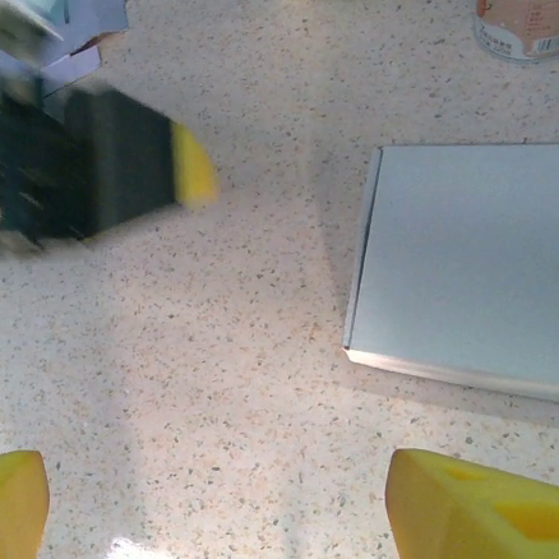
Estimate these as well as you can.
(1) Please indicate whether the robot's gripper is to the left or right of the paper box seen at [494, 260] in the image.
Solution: Left
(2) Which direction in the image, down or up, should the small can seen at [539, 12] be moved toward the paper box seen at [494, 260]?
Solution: Down
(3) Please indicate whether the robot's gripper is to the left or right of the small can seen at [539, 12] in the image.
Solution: Left
